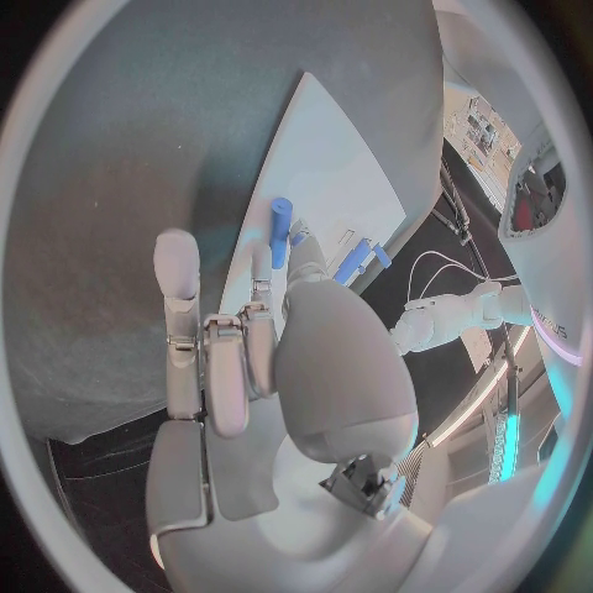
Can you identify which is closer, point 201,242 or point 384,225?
point 201,242

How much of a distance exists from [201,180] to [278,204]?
0.167 ft

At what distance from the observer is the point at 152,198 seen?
60 millimetres

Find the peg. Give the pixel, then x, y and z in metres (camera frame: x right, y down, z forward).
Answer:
[281, 230], at (-0.007, -0.038, 0.117)

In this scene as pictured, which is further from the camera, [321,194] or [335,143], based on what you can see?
[321,194]

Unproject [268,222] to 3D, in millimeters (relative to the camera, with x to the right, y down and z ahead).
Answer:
(-16, -43, 118)

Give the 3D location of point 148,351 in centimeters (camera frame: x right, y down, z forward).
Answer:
(-15.3, 4.8, 13.7)

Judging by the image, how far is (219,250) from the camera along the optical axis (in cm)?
11.4

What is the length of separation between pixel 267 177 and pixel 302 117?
0.115 ft

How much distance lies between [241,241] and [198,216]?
36 mm

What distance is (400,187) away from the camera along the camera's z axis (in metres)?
0.206

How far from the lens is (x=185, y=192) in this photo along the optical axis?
0.231ft

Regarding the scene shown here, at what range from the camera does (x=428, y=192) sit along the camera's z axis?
32.4cm

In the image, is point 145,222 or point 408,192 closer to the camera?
point 145,222

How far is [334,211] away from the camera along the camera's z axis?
153 mm

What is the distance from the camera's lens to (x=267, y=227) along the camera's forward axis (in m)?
0.121

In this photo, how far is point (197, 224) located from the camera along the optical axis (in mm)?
88

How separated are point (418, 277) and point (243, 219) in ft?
2.824
